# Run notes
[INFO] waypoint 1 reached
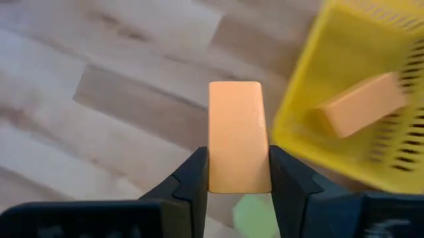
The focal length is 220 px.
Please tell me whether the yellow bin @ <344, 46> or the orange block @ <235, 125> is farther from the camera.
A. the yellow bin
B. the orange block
A. the yellow bin
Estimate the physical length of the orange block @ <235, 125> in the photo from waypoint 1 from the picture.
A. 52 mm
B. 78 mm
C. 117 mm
A. 52 mm
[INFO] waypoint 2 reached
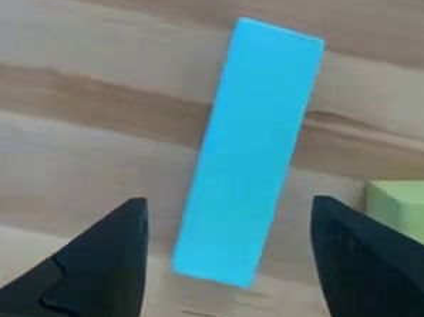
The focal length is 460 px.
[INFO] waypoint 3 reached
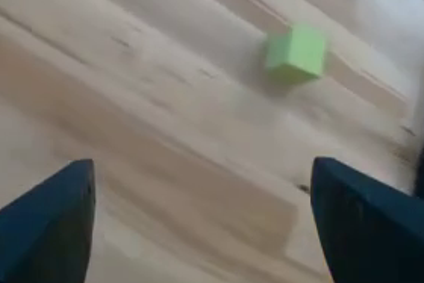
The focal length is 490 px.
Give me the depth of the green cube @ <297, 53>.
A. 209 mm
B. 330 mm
B. 330 mm
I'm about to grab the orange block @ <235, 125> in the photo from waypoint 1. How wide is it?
27 mm
